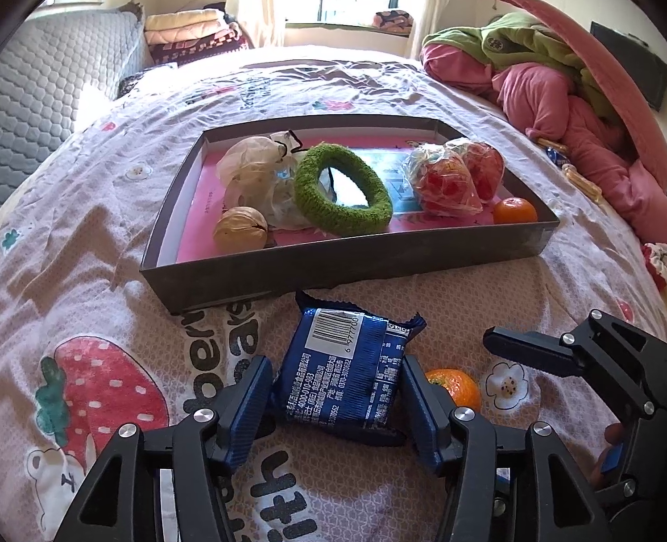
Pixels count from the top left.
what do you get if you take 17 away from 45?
45 minus 17 is 28.
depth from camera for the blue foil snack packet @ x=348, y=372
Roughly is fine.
About 109 millimeters
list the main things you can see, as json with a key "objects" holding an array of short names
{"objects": ["shallow tray", "green fuzzy ring", "walnut", "clear plastic bag", "red items in clear wrapping", "small orange fruits", "blue packet", "black gripper", "printed bedsheet", "pink and green bedding"]}
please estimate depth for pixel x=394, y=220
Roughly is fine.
About 199 millimeters
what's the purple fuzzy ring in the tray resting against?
the fuzzy ring is actually green, not purple, and it's resting by a crinkled clear plastic bag.
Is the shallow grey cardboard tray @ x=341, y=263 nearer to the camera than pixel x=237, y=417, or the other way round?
Pixel x=237, y=417
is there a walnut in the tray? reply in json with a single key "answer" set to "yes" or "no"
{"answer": "yes"}
